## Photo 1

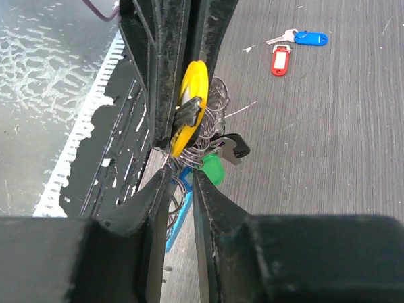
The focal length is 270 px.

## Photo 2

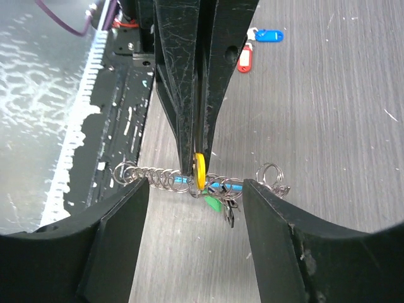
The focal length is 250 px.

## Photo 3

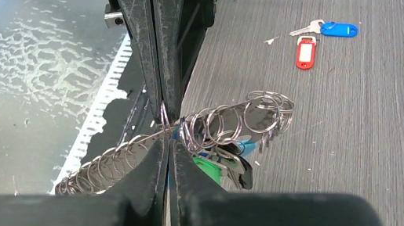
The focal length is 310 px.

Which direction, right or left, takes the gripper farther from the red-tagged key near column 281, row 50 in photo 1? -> left
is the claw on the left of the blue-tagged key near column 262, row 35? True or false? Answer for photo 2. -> true
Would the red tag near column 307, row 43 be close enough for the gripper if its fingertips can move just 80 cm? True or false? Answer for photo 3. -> true
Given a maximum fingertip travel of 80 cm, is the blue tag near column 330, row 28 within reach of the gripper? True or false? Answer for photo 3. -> true
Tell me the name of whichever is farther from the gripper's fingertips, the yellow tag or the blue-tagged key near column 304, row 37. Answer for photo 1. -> blue-tagged key
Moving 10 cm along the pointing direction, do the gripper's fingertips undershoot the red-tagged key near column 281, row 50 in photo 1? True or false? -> true
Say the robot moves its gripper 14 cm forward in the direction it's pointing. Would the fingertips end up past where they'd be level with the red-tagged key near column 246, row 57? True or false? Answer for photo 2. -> false
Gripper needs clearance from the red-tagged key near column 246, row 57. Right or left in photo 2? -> left
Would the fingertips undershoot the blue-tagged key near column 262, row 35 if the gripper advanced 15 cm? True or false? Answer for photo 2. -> true
